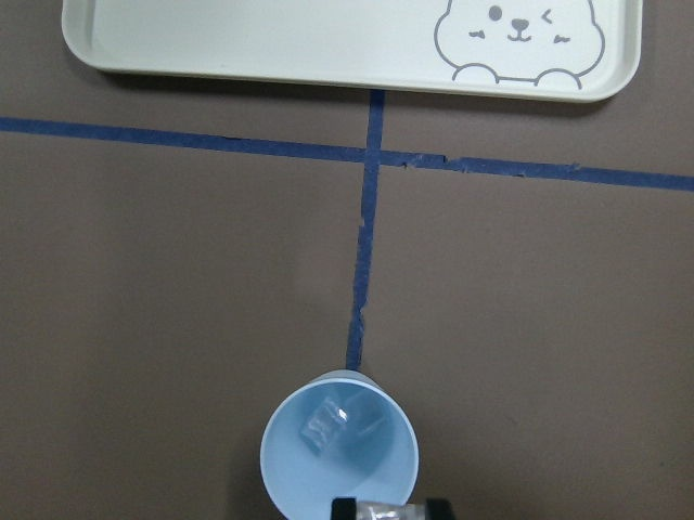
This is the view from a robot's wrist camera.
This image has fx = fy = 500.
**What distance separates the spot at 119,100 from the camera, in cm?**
34.1 cm

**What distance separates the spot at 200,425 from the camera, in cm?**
32.9 cm

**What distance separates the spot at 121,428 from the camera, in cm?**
33.0 cm

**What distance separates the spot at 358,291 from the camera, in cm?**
33.1 cm

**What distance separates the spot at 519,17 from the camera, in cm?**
33.5 cm

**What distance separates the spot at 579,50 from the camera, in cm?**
33.3 cm

